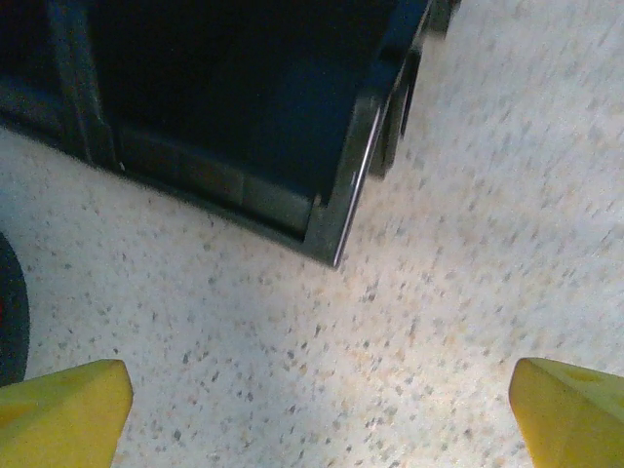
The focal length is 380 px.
Seen from the gripper's frame, the fingertips reach the black box at pixel (x=245, y=108) by moving 2 in to the left, 2 in up and 6 in forward.
